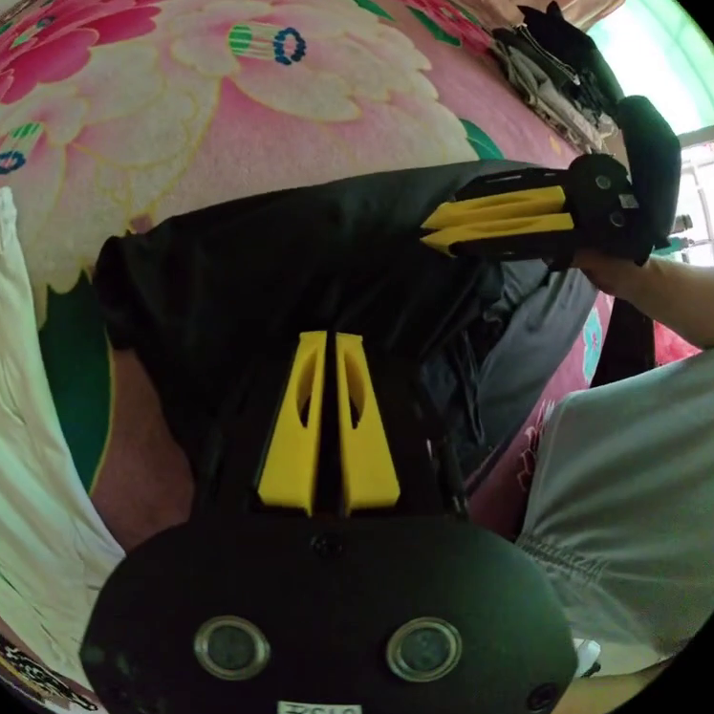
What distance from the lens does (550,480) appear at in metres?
0.294

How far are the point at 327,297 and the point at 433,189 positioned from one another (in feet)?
0.504

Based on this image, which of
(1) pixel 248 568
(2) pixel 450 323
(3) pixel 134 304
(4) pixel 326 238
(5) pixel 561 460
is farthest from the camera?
(5) pixel 561 460

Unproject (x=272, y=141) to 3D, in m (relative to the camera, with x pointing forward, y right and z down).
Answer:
(0.167, -0.065, -0.173)

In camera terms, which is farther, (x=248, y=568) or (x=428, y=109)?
(x=428, y=109)

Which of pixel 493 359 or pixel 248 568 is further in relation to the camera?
pixel 493 359

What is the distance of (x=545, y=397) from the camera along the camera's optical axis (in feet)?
1.057

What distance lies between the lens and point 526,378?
11.20 inches

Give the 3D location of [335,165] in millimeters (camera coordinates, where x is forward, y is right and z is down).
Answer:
(190, -15, -160)

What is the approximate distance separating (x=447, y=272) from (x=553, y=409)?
29.3cm

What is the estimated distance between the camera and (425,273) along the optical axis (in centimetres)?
20.1

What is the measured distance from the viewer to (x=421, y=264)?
0.200 metres

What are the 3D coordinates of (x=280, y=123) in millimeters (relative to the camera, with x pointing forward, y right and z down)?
(169, -61, -198)

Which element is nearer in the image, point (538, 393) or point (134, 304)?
point (134, 304)

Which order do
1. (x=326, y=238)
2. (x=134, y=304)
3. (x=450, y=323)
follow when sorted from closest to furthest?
(x=134, y=304), (x=326, y=238), (x=450, y=323)

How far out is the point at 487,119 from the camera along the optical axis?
1.002 ft

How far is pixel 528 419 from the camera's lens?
300mm

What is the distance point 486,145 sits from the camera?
0.949ft

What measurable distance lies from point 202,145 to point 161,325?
5.76 inches

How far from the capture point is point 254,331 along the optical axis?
0.505 ft

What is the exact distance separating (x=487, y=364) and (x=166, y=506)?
288 millimetres

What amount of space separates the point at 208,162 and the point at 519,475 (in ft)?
1.532

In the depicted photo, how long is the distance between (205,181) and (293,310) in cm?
11.9
